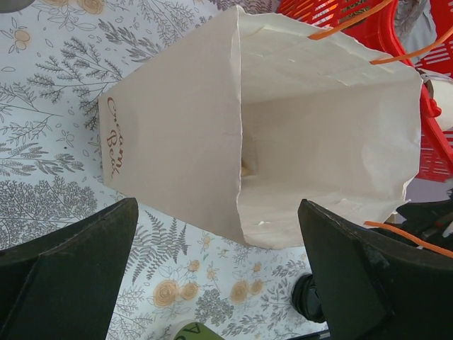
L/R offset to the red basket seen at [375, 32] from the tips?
Right by 15.1cm

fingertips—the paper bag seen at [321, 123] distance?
20.5cm

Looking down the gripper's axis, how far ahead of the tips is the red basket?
19.5cm

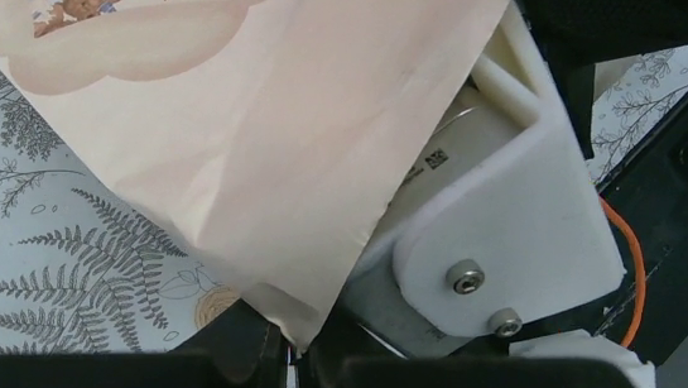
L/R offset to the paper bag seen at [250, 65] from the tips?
Left by 0.8cm

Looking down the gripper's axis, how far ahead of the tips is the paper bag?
0.8cm

